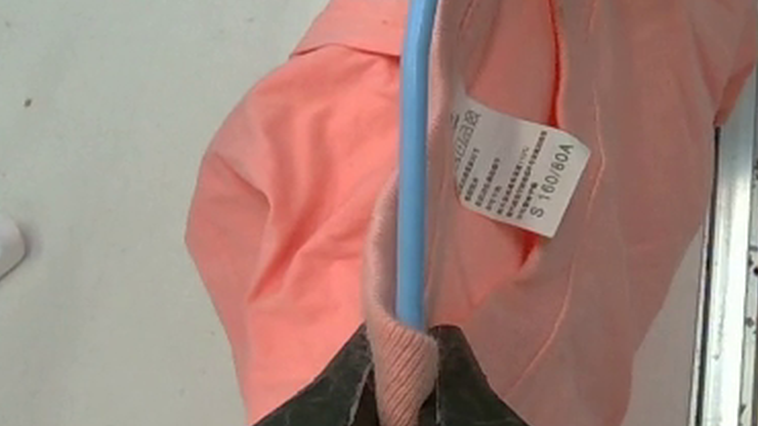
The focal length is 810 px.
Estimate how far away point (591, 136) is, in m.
0.217
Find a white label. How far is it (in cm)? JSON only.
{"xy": [519, 166], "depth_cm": 18.4}
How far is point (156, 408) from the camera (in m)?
0.507
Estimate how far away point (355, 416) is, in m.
0.099
